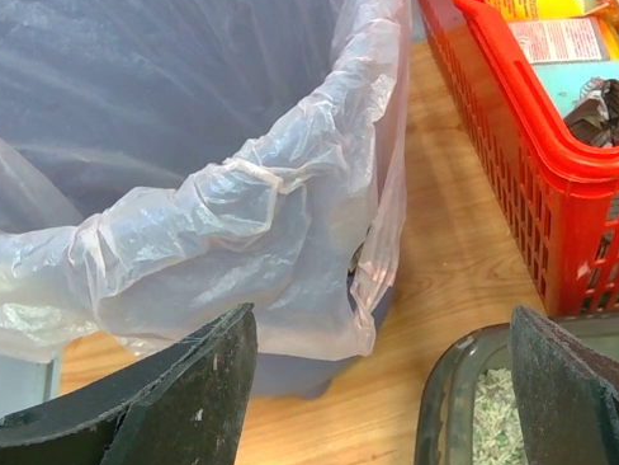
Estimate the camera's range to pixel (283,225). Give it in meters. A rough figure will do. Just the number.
0.22
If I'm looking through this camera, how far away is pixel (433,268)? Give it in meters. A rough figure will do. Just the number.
0.48
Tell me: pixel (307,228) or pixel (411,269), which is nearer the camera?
pixel (307,228)
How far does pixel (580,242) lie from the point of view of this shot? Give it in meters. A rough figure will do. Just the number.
0.29
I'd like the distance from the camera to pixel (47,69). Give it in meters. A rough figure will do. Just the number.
0.37
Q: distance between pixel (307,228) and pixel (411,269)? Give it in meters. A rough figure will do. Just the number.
0.27
